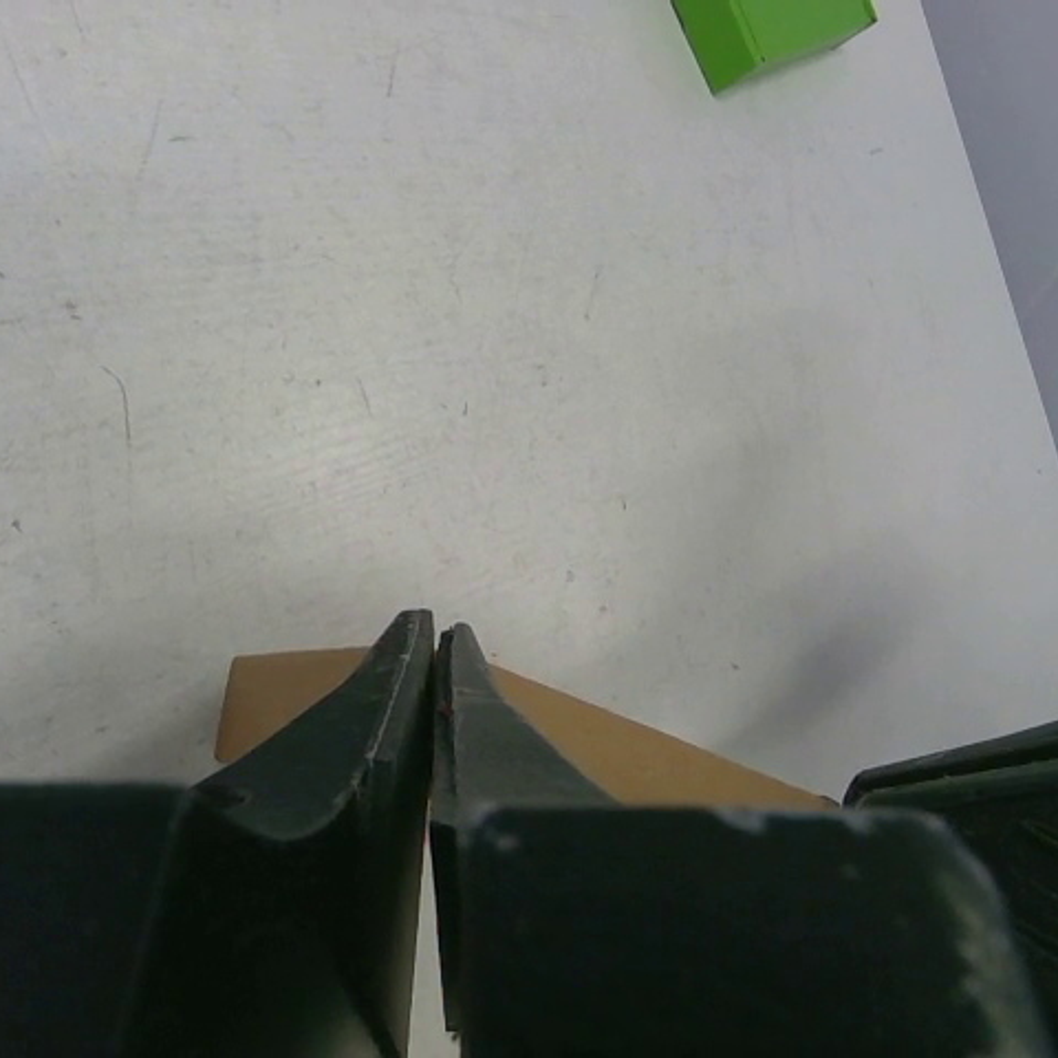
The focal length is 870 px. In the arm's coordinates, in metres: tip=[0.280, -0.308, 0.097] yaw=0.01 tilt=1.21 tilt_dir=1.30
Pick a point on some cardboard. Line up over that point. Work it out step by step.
Cardboard: pixel (640, 765)
Where the gripper would land: (252, 667)
Offset right in the image ≈ 0.054 m
Offset up in the image ≈ -0.022 m
Image right, in the arm's axes = (cos(yaw), sin(yaw)) = (cos(0.01), sin(0.01)) = (1.000, 0.010)
Image up, in the arm's axes = (-sin(yaw), cos(yaw)) = (-0.010, 1.000)
Move = offset right × image right + offset up × image up = 0.054 × (1.000, 0.010) + (-0.022) × (-0.010, 1.000) = (0.054, -0.021) m
Goal = tip + move = (0.280, -0.308) + (0.054, -0.021) = (0.334, -0.329) m
Distance to move = √(0.054² + (-0.021)²) = 0.058 m
Lined up to begin with (within 0.02 m)? 0.058 ≥ 0.02, so no
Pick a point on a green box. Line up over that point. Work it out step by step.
Green box: pixel (739, 38)
Where the gripper would land: (252, 667)
Offset right in the image ≈ 0.188 m
Offset up in the image ≈ 0.272 m
Image right, in the arm's axes = (cos(yaw), sin(yaw)) = (cos(0.01), sin(0.01)) = (1.000, 0.010)
Image up, in the arm's axes = (-sin(yaw), cos(yaw)) = (-0.010, 1.000)
Move = offset right × image right + offset up × image up = 0.188 × (1.000, 0.010) + 0.272 × (-0.010, 1.000) = (0.185, 0.274) m
Goal = tip + move = (0.280, -0.308) + (0.185, 0.274) = (0.465, -0.034) m
Distance to move = √(0.185² + 0.274²) = 0.331 m
Lined up to begin with (within 0.02 m)? 0.331 ≥ 0.02, so no
